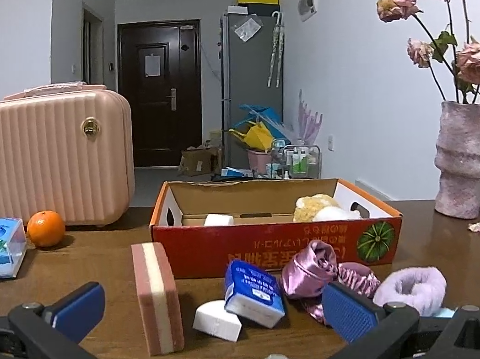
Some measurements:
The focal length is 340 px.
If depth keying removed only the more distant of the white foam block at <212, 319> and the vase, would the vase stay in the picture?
no
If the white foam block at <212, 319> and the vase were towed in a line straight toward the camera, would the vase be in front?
no
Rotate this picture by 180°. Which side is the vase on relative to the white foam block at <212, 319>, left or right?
left
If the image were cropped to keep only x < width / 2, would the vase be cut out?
yes
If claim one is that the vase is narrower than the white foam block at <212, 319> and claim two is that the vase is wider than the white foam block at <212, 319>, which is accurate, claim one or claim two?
claim two
